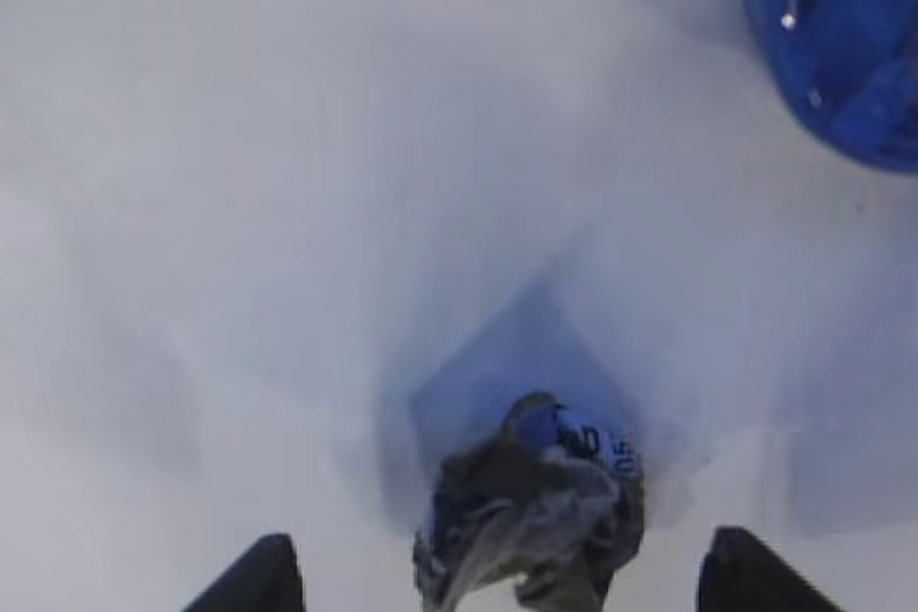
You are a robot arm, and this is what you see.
Determine the vertical component, in the gripper camera image, of the blue pencil sharpener at 917,52's offset from the gripper's pointing line. (Unit: m) 0.065 metres up relative to the gripper axis.
Relative to my fingertips, how far to the side is the blue pencil sharpener at 917,52? (Unit: m) It comes to 0.037 metres right.
